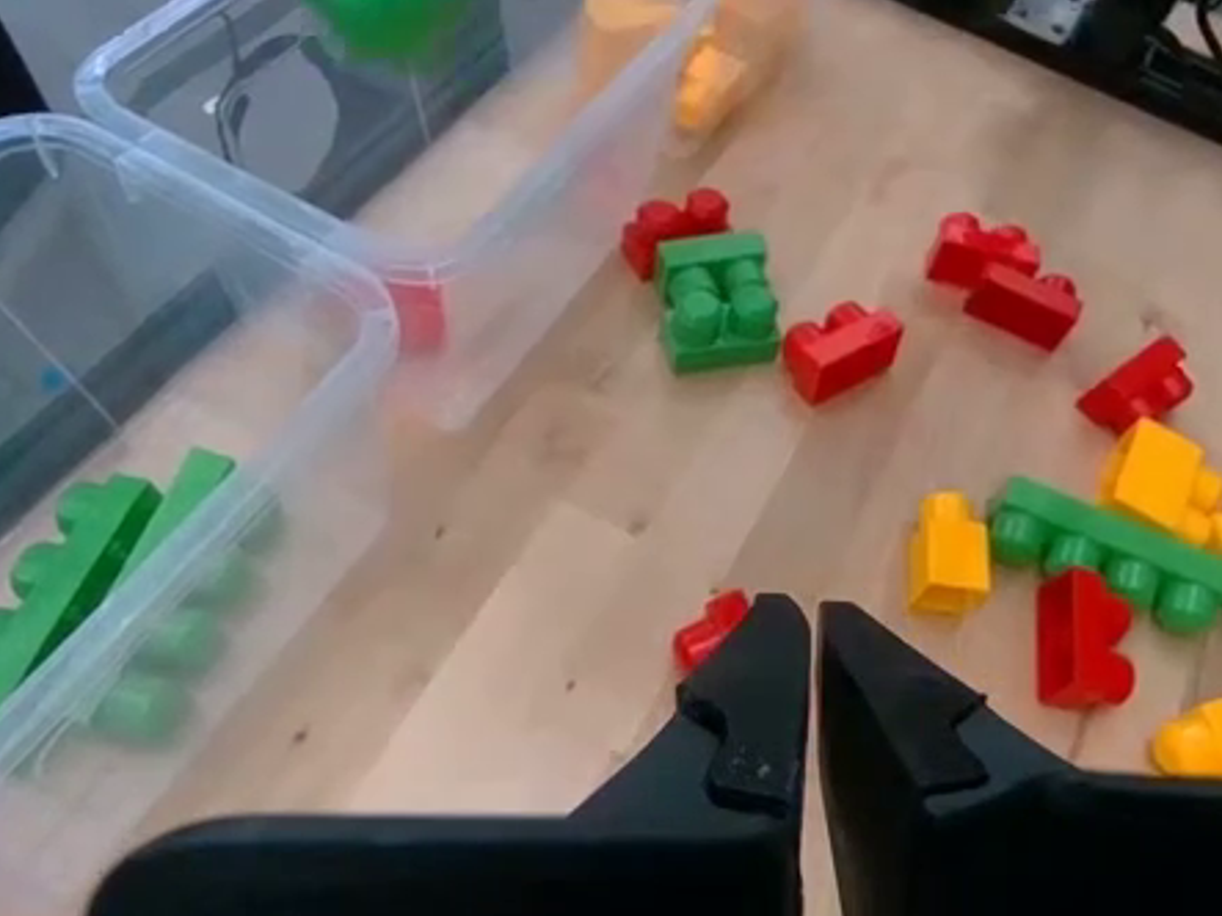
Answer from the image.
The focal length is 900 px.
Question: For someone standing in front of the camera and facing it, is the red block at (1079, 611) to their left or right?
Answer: left

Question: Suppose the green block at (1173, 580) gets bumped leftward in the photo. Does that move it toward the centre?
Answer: yes

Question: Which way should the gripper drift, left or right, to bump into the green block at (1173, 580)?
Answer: right

